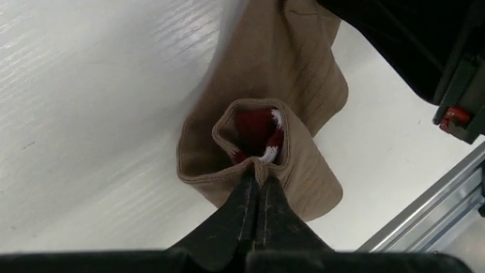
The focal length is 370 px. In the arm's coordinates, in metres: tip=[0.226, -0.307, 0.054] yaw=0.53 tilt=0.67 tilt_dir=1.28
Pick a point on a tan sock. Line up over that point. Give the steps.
Tan sock: at (278, 62)
Where the gripper would land: (242, 164)
Gap right in the picture ≈ 0.032 m
Gap up in the picture ≈ 0.037 m
Picture right, in the arm's axes = (cos(yaw), sin(yaw)) = (cos(0.53), sin(0.53)) = (0.863, 0.506)
Picture up, in the arm's axes = (-sin(yaw), cos(yaw)) = (-0.506, 0.863)
Move = gap right × picture right + gap up × picture up = 0.032 × (0.863, 0.506) + 0.037 × (-0.506, 0.863) = (0.009, 0.048) m
New position = tip + move = (0.226, -0.307) + (0.009, 0.048) = (0.235, -0.259) m
Distance to move = √(0.009² + 0.048²) = 0.049 m
Lined up before the move (within 0.02 m)? 0.049 ≥ 0.02, so no
